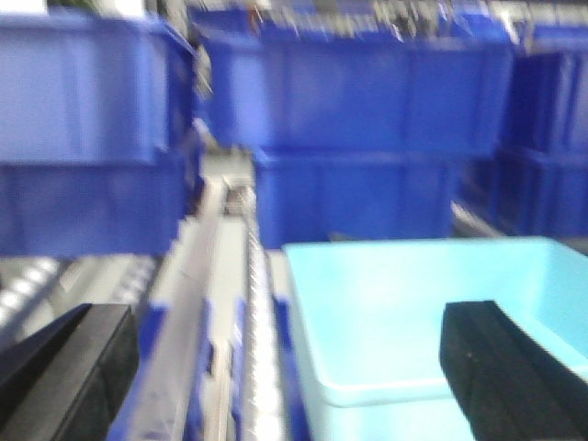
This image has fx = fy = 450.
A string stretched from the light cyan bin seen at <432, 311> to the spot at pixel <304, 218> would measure 258 mm.
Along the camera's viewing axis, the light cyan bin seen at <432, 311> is 529 mm out.
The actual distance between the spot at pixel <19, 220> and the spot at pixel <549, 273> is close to 708 mm.
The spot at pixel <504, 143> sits 823 mm from the camera.
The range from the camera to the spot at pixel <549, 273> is 527 mm.
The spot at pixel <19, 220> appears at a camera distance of 671 mm.
